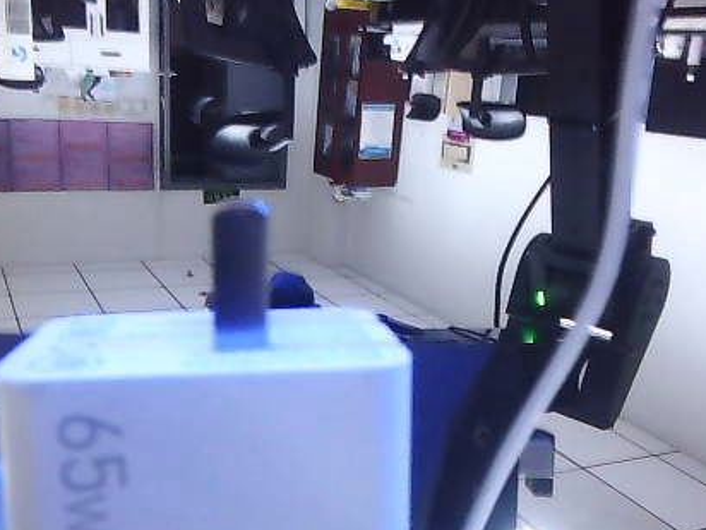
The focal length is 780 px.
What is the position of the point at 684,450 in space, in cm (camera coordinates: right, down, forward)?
(169.8, 95.5, 409.7)

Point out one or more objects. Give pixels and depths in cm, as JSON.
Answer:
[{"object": "charger", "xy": [203, 505], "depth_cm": 7.6}]

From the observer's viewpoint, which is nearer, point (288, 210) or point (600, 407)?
point (600, 407)

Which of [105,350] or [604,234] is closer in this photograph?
[105,350]

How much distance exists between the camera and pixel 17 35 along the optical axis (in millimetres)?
3491

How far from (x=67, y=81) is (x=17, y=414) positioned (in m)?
5.943

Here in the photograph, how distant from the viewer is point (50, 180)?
18.635 feet

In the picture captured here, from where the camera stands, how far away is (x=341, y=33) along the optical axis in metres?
5.829

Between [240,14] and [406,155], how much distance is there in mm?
4091

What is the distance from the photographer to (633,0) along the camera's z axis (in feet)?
1.406

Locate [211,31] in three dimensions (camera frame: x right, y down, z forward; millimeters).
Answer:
(-341, -559, 1898)

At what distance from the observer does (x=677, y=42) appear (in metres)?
3.877

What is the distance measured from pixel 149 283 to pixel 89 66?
5.190 ft

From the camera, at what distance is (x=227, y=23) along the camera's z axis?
1.912 m

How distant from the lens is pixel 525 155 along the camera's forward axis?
493.2 centimetres

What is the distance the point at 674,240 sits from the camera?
4.104m

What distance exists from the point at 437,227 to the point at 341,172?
963mm

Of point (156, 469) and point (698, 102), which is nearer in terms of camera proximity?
point (156, 469)
